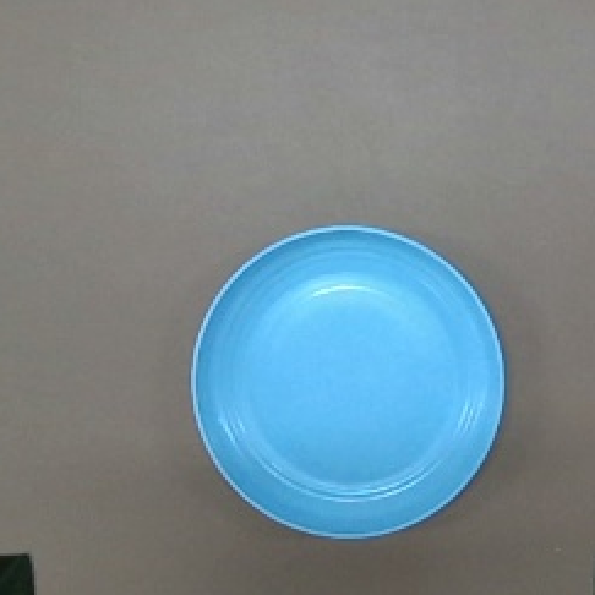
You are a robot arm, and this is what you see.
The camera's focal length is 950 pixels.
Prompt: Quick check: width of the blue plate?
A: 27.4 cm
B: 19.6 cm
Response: B: 19.6 cm

